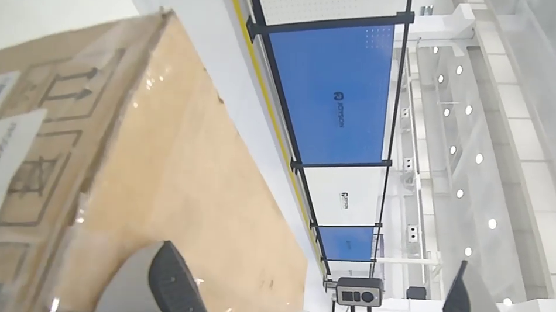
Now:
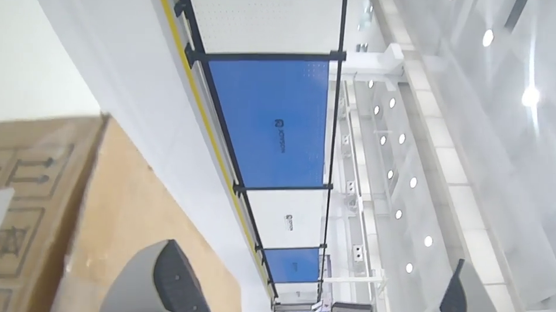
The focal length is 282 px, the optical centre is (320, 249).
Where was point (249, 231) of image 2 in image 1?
[305, 207]
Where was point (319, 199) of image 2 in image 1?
[376, 176]
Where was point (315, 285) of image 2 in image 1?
[367, 264]
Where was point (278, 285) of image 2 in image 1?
[331, 262]
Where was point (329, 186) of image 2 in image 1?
[388, 162]
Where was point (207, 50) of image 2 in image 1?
[268, 22]
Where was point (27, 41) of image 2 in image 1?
[103, 0]
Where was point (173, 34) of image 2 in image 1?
[235, 6]
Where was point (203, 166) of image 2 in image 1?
[263, 143]
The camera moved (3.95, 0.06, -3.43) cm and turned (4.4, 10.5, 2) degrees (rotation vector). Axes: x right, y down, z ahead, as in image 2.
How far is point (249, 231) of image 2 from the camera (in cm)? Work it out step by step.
In image 1: (305, 207)
Lens distortion: small
Corrected for the turn = (305, 207) rotated by (-4.4, -10.5, -2) degrees = (251, 230)
Disparity in x = 251 - 249 = 2 px, too small to triangulate
Estimated depth ≈ 413.6 cm
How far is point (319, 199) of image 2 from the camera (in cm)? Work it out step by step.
In image 1: (376, 176)
Lens distortion: small
Corrected for the turn = (376, 176) rotated by (-4.4, -10.5, -2) degrees = (321, 199)
Disparity in x = 321 - 319 = 2 px, too small to triangulate
Estimated depth ≈ 357.5 cm
